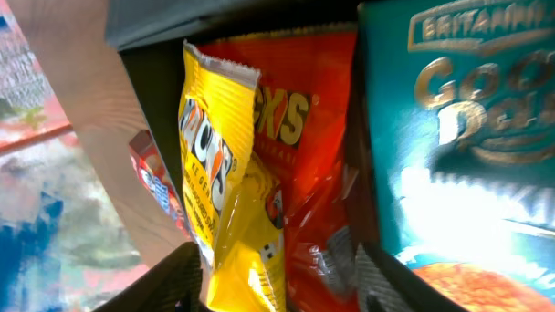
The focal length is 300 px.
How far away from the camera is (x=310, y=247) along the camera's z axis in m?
0.148

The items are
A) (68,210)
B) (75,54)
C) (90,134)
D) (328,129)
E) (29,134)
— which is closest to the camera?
(328,129)

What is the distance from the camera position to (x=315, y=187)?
0.123 meters

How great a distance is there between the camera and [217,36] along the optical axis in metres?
0.139

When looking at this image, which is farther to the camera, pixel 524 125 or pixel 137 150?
pixel 137 150

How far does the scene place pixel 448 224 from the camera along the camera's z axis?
0.103 m

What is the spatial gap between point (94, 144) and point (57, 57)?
7.50 inches

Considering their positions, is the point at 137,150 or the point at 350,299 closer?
the point at 350,299

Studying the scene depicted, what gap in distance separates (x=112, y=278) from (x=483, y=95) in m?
1.313

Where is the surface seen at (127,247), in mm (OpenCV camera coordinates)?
(-576, 352, 1126)

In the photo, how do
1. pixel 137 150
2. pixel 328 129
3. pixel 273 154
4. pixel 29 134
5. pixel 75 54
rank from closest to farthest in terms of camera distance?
pixel 328 129
pixel 273 154
pixel 137 150
pixel 75 54
pixel 29 134

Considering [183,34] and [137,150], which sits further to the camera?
[137,150]

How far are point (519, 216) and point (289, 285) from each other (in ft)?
0.336

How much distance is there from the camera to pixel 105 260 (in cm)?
107.2

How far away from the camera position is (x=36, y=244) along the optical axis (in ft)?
3.020

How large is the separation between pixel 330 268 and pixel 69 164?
1070 mm

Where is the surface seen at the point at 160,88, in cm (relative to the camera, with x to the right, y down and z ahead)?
(-6.3, -3.6, 15.8)

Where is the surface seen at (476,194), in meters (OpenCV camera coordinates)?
(0.062, 0.012, 0.092)

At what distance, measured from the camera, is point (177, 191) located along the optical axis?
0.570ft

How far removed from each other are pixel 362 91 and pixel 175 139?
10.8cm

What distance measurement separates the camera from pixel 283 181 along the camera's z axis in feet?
0.419

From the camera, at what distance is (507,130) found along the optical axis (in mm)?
79

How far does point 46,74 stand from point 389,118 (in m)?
0.831
